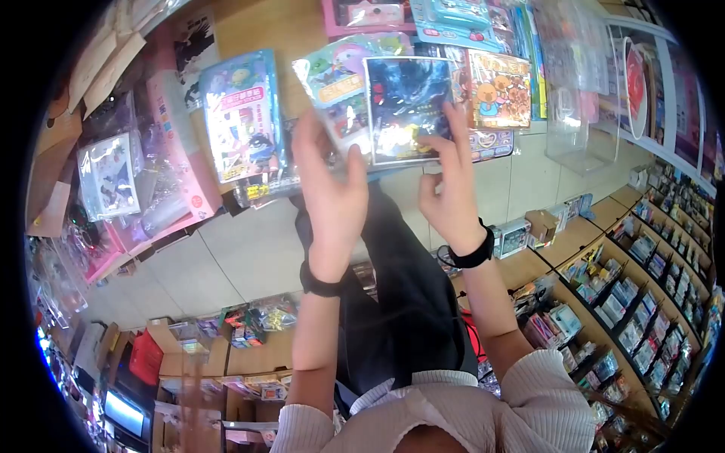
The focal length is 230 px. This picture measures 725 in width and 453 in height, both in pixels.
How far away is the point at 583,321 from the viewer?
3.294 feet

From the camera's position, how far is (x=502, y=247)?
57.46 inches

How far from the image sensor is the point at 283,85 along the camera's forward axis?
0.712 feet

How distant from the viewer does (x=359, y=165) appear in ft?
0.711

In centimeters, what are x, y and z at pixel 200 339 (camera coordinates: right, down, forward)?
(-123.1, 73.8, 113.3)

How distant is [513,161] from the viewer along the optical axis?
4.017 feet

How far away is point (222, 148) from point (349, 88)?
0.160 meters

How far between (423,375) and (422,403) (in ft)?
0.505

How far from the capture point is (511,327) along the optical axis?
29.2 centimetres

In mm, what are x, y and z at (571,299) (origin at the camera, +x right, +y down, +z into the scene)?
(1389, 472, 1190)

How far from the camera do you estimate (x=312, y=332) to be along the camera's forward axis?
0.270 metres

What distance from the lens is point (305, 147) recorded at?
19.9 centimetres

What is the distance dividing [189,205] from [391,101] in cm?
26.7

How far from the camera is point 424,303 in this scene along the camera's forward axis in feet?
1.555

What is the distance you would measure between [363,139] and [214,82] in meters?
0.192

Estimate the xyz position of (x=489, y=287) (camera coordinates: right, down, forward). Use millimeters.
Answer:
(157, 76, 298)

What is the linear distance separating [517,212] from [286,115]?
5.433ft

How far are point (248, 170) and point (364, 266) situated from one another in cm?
104.4
